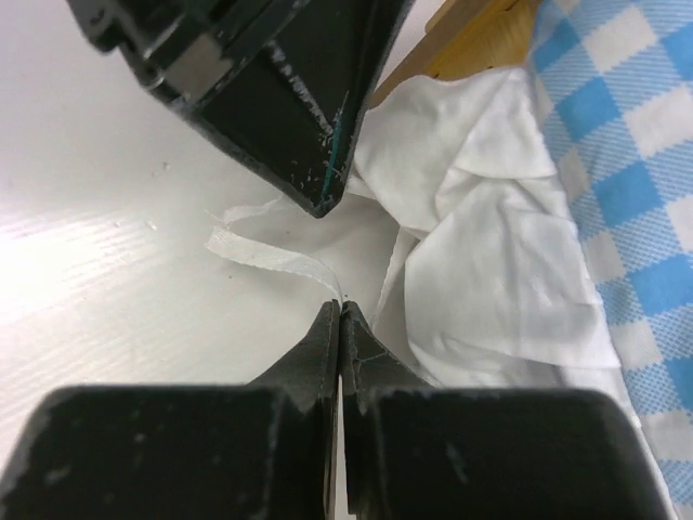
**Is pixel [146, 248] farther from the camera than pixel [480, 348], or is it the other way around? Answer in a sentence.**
Depth comparison of pixel [146, 248] and pixel [480, 348]: the farther is pixel [146, 248].

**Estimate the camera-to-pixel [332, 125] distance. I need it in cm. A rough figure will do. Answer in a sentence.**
Looking through the camera, pixel [332, 125] is about 12 cm away.

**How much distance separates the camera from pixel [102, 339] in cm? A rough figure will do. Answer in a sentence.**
From where the picture was taken, pixel [102, 339] is about 15 cm away.

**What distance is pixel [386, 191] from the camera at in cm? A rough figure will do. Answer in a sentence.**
In this image, the depth of pixel [386, 191] is roughly 14 cm.

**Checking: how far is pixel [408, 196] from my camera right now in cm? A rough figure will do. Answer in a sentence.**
The distance from the camera to pixel [408, 196] is 13 cm.

